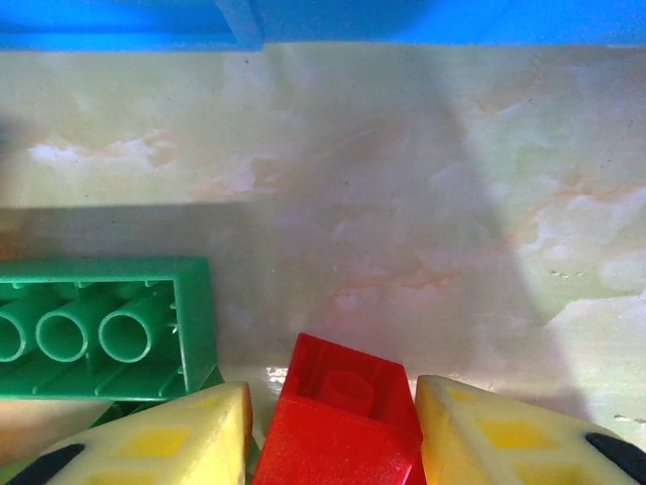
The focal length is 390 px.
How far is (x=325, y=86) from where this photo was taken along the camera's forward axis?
10.1 centimetres

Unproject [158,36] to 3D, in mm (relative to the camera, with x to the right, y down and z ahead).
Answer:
(-32, -40, 75)

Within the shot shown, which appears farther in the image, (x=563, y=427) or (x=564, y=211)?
(x=564, y=211)

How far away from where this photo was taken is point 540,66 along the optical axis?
9.6 centimetres

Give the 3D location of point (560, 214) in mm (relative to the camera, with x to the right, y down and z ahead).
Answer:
(62, -7, 102)

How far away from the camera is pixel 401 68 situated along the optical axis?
0.098 metres

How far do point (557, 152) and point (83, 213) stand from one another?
130mm

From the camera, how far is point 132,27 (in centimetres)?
7.2

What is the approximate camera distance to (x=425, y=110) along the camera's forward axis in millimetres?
100

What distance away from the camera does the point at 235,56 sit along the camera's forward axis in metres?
0.101

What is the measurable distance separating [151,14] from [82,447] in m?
0.073

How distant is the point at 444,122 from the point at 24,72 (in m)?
0.113

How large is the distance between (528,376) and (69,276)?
4.81 inches

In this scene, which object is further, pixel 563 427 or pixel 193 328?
pixel 193 328

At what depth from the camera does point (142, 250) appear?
0.367 feet

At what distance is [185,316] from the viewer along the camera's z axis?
0.091 m

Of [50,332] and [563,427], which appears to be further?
[50,332]

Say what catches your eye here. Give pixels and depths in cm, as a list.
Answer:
- tilted red lego (343, 419): 8.1 cm
- green lego (101, 337): 9.2 cm
